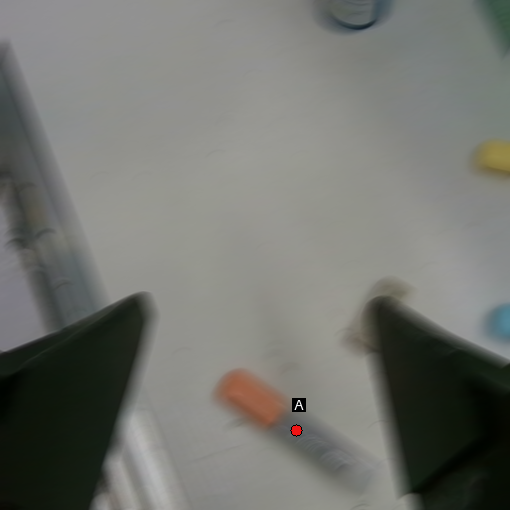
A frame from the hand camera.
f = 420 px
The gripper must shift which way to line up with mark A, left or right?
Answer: Aligning the TCP with mark A requires a shift to the right.
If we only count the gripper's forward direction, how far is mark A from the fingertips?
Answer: The fingertips would draw level with mark A after a forward move of 0.5cm.
